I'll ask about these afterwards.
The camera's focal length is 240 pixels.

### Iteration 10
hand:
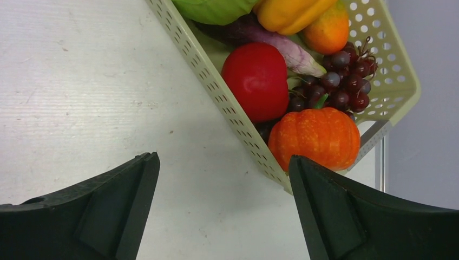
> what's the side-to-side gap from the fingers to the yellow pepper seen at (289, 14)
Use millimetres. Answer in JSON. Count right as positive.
{"right_mm": 60}
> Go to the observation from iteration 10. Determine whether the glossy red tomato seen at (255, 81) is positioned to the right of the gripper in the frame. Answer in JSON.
{"estimate": true}

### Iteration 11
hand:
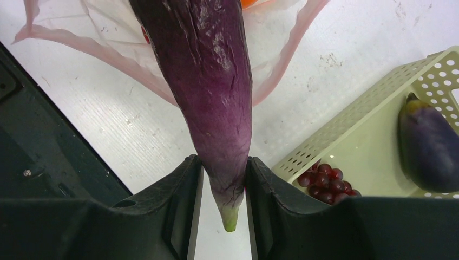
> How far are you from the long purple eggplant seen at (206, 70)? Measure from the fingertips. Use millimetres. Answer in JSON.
{"estimate_mm": 71}
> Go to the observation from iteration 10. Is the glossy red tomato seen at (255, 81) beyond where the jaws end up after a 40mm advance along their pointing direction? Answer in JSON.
{"estimate": true}
